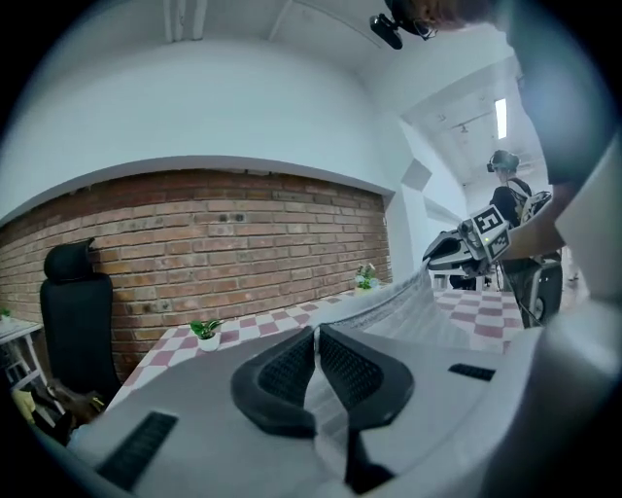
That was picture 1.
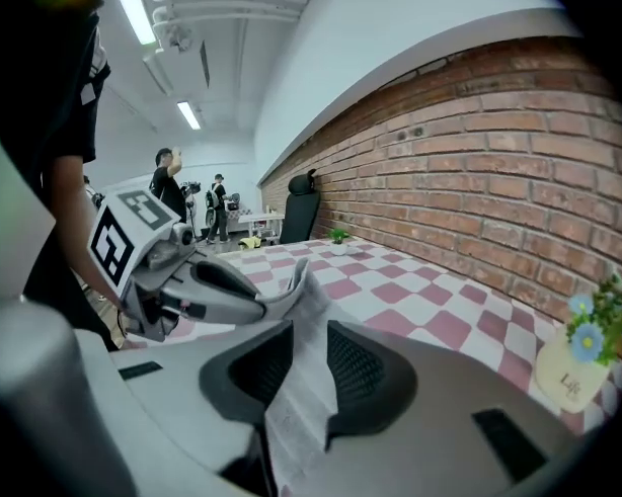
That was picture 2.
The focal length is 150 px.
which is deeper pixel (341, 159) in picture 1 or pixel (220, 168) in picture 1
Pixel (341, 159) in picture 1
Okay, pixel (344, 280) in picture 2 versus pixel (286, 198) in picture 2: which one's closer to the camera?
Pixel (344, 280) in picture 2
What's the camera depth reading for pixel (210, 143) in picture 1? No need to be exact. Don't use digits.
Forty-four centimetres
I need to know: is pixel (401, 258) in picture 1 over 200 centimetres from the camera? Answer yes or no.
No
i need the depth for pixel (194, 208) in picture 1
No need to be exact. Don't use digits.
Fifty-two centimetres
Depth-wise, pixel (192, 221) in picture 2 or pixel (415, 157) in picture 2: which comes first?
Pixel (415, 157) in picture 2
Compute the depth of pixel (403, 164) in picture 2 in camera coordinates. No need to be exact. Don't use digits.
Forty-eight centimetres
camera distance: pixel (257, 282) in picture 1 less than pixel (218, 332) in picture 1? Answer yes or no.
No
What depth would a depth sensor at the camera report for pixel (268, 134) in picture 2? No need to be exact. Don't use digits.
One hundred ninety centimetres
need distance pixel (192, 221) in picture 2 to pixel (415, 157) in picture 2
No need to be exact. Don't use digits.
Four hundred ninety centimetres
